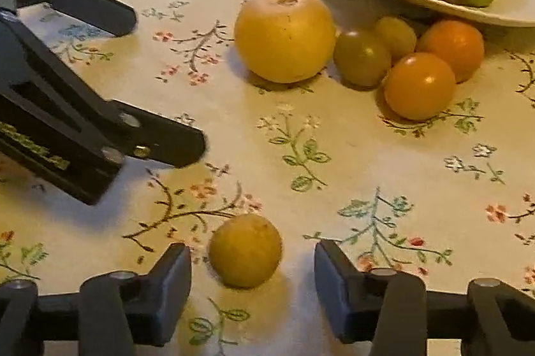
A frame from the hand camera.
Which object is smaller, the large yellow fruit at 285,32 or the small brown round fruit at 359,55, in terms of real physical size?
=> small brown round fruit
Left or right: which way does the pale yellow fruit at 247,247 travel to reach the small brown round fruit at 359,55 in this shot?
=> right
Is the pale yellow fruit at 247,247 less broad than 2 inches?
=> yes
The pale yellow fruit at 247,247 is the goal; which way does the small brown round fruit at 359,55 move relative to the camera: farther or closer?
=> closer
